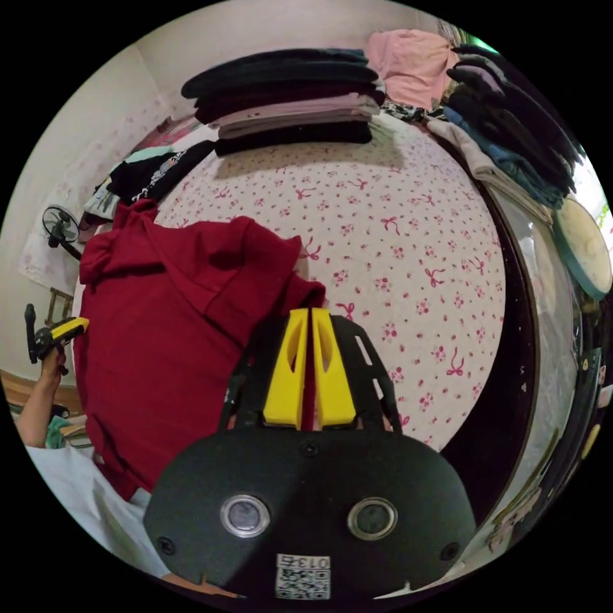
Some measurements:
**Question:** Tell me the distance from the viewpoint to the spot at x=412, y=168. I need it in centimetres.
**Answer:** 22.5 cm

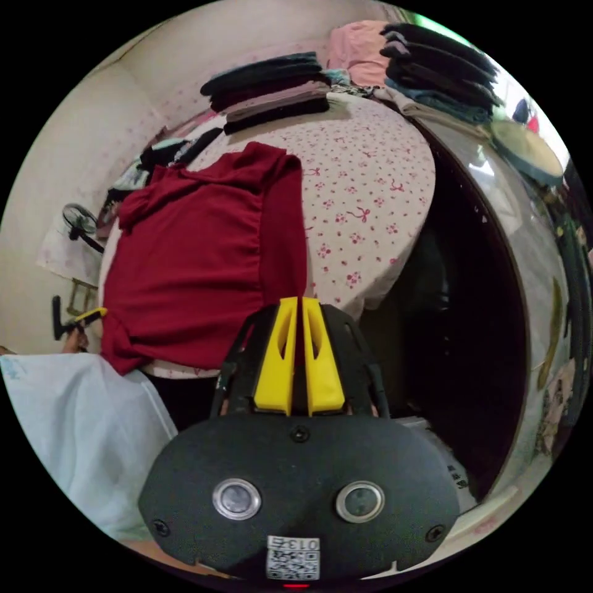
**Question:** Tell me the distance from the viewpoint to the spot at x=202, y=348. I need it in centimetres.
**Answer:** 20.6 cm

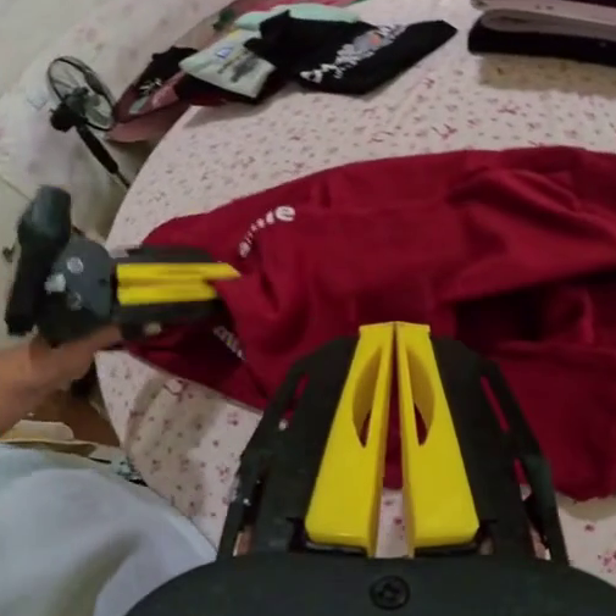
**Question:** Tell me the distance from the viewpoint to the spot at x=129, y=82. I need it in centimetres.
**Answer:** 155.9 cm

